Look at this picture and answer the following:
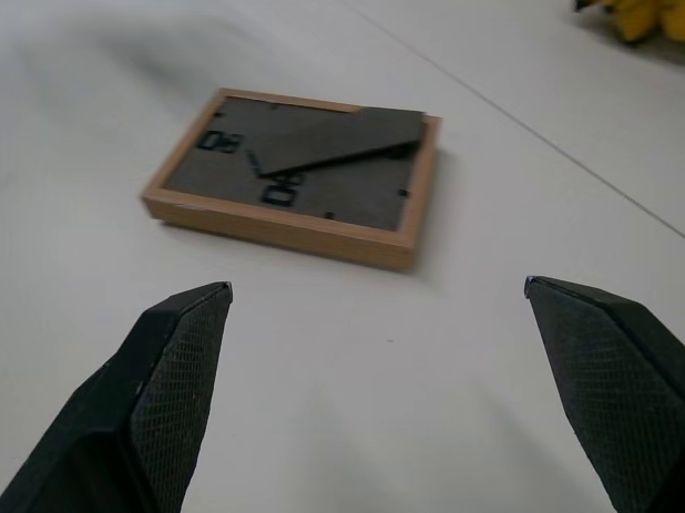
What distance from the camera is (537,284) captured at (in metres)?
0.101

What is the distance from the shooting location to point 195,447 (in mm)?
78

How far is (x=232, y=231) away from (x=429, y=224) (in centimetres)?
10.8

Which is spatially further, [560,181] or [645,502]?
[560,181]

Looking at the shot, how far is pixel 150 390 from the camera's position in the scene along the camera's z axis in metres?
0.062

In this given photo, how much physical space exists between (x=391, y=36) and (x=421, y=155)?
19.2 cm

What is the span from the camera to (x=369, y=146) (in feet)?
0.815

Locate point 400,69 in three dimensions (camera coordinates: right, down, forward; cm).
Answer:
(4.6, -15.0, 34.8)

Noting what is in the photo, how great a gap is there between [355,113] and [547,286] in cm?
19.8

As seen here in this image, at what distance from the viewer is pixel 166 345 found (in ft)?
0.222

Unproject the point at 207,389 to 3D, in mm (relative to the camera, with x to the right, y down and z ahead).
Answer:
(-27, 27, 87)

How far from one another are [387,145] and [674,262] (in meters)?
0.161

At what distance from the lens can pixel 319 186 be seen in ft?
0.776

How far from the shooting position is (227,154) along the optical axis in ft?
0.846

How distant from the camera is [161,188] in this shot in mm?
241

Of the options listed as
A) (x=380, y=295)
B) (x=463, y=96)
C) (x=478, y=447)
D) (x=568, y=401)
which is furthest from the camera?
(x=463, y=96)

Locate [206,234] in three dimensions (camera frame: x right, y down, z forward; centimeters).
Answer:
(-7.8, -1.3, 24.9)

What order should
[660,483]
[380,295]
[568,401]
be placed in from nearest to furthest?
[660,483]
[568,401]
[380,295]

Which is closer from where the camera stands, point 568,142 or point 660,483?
point 660,483

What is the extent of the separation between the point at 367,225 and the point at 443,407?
0.303 feet

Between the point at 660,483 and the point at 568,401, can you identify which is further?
the point at 568,401

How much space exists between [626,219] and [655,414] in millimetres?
216

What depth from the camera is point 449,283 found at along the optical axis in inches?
8.50
